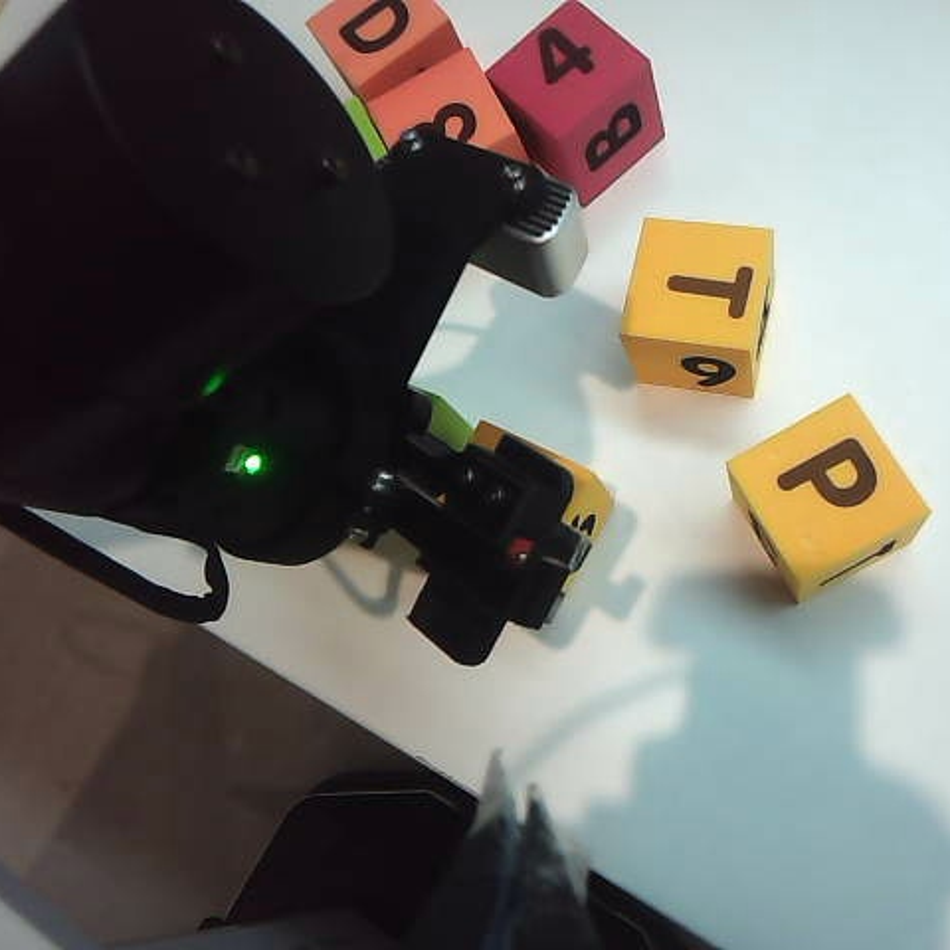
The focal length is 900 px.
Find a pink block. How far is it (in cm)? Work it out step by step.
Location: (574, 88)
Endpoints: (527, 146), (637, 49)
Span in pixels = √((637 − 527)² + (146 − 49)²) = 147 px
Actual span ≈ 6.0 cm
Depth = focal length × actual span ÷ span in pixels = 900 × 6.0 ÷ 147 = 36.7 cm
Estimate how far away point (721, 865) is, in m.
0.327
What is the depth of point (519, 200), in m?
0.238
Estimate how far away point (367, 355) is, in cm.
22.5
